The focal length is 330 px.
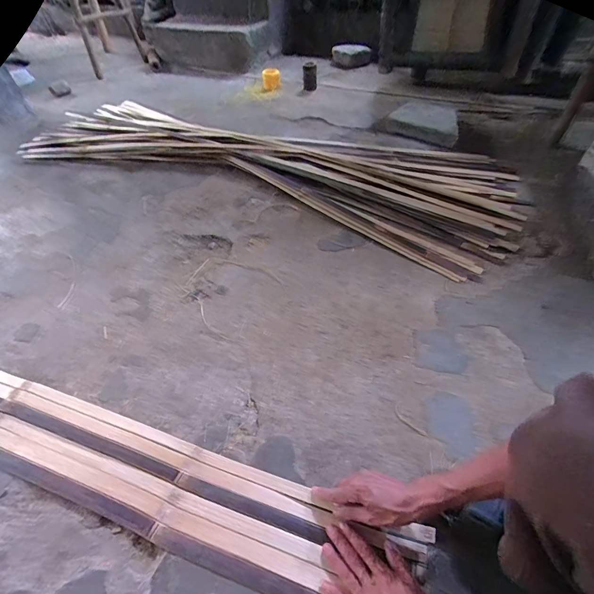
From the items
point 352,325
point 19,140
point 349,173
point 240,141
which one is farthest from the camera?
point 19,140

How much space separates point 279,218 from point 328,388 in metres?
0.61

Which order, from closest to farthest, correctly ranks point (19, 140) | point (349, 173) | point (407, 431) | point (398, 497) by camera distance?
point (398, 497) → point (407, 431) → point (349, 173) → point (19, 140)

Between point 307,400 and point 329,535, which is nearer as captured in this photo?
point 329,535

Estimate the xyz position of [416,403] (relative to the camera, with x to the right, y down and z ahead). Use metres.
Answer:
(0.230, 0.206, 0.644)

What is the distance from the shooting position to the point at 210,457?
23.49 inches

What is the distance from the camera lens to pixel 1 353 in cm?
76.7

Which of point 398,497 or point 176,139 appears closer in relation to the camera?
point 398,497

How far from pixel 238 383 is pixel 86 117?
1.71 m

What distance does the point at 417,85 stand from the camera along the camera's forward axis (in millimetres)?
1537

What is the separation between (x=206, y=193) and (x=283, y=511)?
3.268 ft

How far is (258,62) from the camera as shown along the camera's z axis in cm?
198.3

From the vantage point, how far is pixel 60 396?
2.262 feet

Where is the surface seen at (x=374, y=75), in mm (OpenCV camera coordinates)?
(378, -1080, 1622)

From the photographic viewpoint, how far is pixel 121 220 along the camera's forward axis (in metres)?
1.10

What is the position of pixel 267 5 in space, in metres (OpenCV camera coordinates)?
(-0.191, -1.887, 2.152)

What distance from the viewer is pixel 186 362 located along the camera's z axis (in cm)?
73.7

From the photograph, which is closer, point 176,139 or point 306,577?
point 306,577

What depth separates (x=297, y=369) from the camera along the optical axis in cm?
70.9

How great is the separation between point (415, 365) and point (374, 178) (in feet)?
2.21

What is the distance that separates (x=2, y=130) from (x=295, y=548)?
7.192 feet

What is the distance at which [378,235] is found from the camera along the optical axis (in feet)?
3.13

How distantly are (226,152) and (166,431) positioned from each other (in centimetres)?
101.2
